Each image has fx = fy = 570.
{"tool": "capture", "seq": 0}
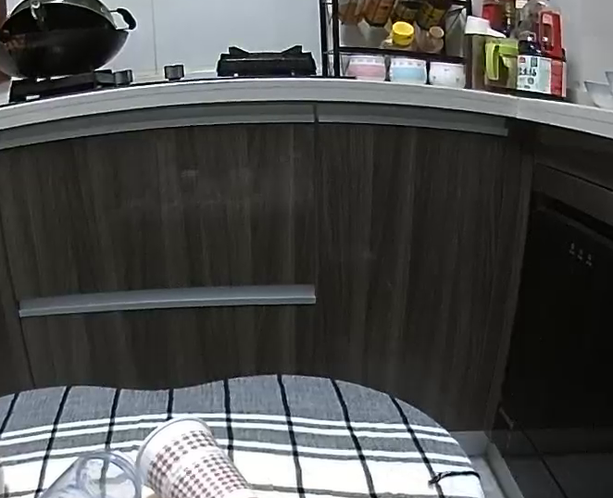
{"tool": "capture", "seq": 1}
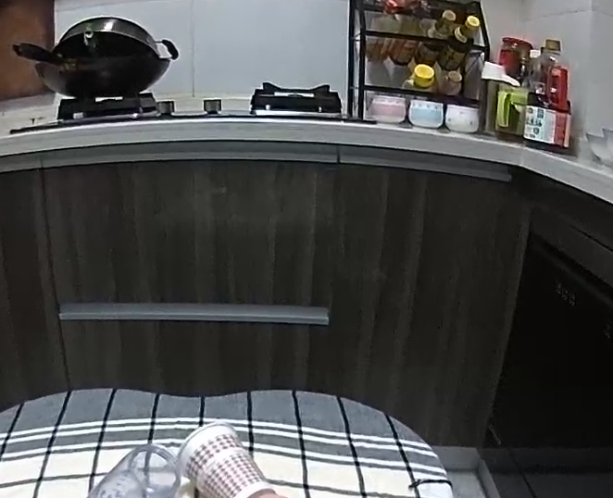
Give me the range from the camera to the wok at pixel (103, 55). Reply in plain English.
Relative to the camera, the wok at pixel (103, 55) sits at a depth of 119.7cm.
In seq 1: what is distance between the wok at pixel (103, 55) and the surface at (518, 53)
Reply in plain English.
The vector from the wok at pixel (103, 55) to the surface at (518, 53) has a length of 101.5cm.
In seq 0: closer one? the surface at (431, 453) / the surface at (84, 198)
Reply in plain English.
Measured from the camera, the closer of the surface at (431, 453) and the surface at (84, 198) is the surface at (431, 453).
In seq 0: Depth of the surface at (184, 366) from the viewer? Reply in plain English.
The z-distance from the camera to the surface at (184, 366) is 110.5cm.
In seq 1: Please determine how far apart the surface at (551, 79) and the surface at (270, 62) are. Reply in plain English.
From the surface at (551, 79) to the surface at (270, 62) it is 78.8cm.
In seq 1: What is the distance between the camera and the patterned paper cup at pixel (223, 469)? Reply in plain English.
The patterned paper cup at pixel (223, 469) lies at roughly 50.5cm from the camera.
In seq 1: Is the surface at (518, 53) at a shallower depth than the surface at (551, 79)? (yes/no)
no
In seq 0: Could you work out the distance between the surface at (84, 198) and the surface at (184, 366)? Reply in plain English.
The surface at (84, 198) and the surface at (184, 366) are 38.8cm apart.
